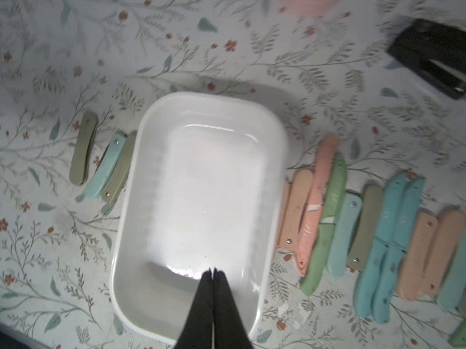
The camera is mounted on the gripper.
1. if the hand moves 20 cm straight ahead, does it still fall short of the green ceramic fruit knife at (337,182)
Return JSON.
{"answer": false}
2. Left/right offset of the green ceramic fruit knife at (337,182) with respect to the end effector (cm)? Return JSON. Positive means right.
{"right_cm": 15.5}
